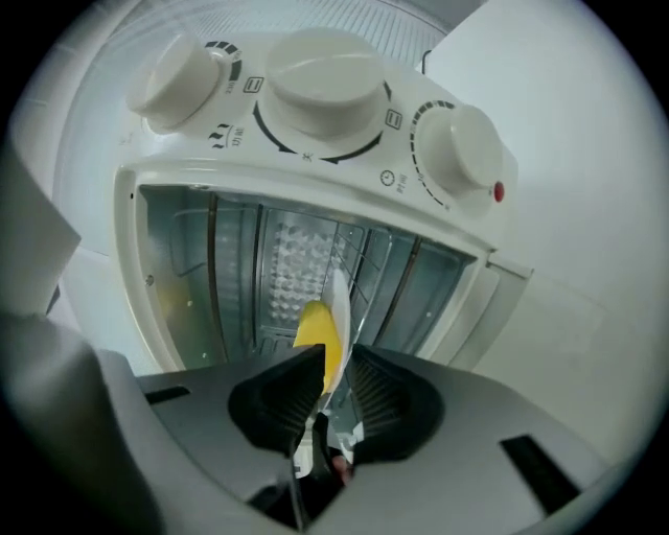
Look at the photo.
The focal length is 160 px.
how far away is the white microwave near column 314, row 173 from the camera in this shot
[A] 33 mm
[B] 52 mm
B

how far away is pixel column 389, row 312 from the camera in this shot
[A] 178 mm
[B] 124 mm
A

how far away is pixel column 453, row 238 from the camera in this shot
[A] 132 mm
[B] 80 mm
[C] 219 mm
B

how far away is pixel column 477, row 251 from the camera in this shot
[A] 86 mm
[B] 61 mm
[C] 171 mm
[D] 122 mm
A

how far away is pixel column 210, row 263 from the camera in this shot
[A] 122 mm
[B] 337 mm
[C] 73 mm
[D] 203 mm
A

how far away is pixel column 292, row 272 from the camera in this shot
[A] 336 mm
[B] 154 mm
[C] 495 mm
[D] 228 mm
A

